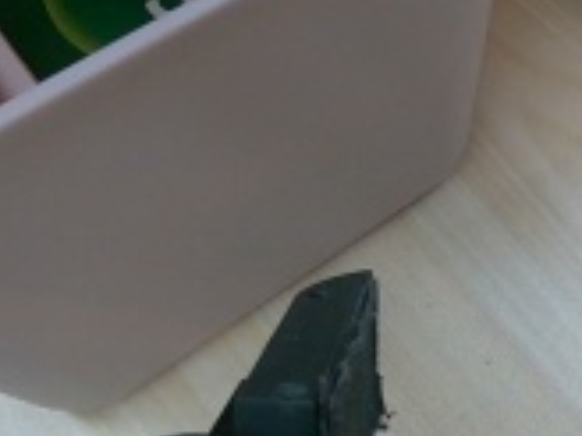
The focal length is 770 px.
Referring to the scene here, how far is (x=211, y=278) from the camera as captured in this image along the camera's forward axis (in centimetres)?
19.2

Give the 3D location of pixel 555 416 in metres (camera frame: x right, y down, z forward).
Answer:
(0.074, 0.056, 0.205)

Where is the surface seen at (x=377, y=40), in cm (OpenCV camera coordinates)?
(1.7, -3.3, 14.9)

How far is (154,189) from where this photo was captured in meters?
0.146

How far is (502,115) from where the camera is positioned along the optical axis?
0.809ft

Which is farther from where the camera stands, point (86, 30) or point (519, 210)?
point (519, 210)

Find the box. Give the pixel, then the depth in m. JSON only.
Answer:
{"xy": [193, 193], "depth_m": 0.155}

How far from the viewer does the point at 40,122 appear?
11.6 centimetres

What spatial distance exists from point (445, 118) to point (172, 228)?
0.078 m

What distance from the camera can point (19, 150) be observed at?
0.386 ft

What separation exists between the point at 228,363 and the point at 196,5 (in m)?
0.131

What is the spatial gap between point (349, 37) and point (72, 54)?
6.7 cm

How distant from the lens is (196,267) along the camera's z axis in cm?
18.3

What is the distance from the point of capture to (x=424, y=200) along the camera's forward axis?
0.238 metres

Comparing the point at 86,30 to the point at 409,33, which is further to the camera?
the point at 86,30

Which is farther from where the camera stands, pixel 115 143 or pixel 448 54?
pixel 448 54

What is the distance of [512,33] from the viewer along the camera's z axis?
259mm

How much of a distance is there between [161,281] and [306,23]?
0.073 metres
